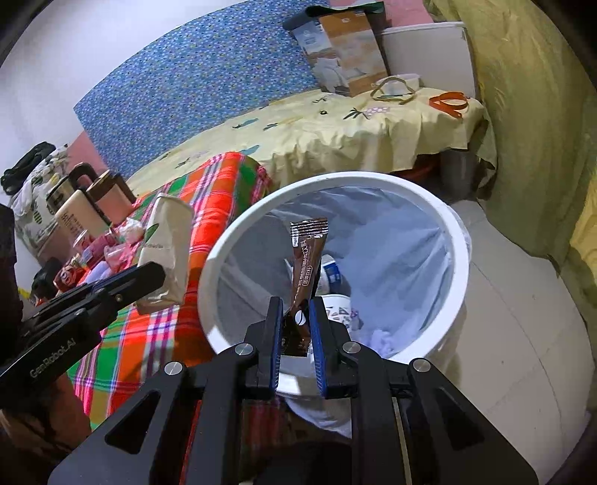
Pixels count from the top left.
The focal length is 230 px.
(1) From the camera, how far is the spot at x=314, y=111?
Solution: 34.6 inches.
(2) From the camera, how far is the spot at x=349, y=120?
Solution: 24.7 inches.
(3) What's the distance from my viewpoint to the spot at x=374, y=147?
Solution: 23.7 inches.
